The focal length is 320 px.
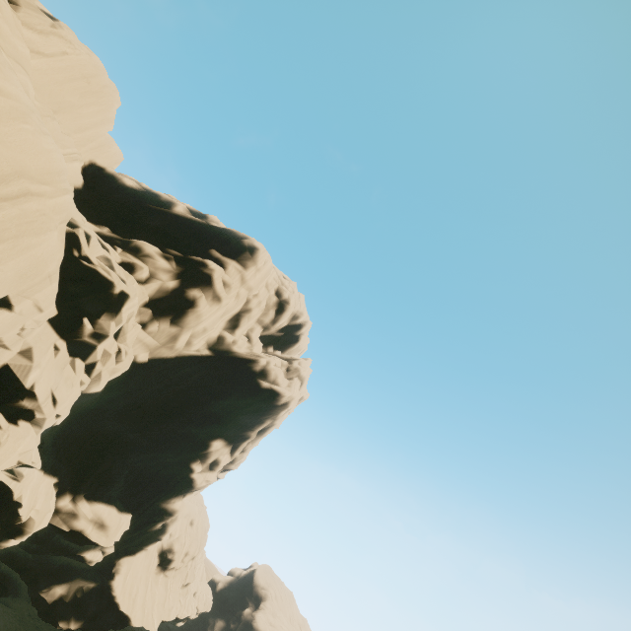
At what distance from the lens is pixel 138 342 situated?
22922 mm

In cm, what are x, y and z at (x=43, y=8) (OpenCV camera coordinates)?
(-1477, -1670, 1716)

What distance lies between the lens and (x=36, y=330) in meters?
14.6

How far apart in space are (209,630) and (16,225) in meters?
99.2

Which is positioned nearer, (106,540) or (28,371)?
(28,371)

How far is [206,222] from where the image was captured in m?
29.6

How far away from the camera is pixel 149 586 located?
33.2 meters

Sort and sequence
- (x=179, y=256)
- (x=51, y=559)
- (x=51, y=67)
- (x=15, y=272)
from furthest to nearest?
1. (x=51, y=559)
2. (x=179, y=256)
3. (x=51, y=67)
4. (x=15, y=272)

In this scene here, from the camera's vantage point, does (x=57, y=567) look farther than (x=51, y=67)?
Yes

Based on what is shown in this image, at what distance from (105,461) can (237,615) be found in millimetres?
77916

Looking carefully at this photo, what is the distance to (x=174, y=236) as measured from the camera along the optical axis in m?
26.0

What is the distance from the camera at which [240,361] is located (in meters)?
30.4

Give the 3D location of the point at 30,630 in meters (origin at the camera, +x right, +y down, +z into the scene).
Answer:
(-25.54, 28.19, 28.23)

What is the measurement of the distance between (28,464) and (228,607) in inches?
3611

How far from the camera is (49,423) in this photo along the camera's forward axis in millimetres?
16031

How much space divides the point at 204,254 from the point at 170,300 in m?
5.29

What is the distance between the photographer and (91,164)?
85.0 feet

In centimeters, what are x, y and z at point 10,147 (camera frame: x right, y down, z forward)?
(-983, -542, 1016)

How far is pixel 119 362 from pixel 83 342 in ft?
12.6

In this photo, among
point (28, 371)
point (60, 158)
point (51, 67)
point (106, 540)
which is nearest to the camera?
point (60, 158)

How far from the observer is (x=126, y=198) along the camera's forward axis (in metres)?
26.5

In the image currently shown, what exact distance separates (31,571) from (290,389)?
95.1ft

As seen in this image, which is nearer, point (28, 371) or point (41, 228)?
point (41, 228)
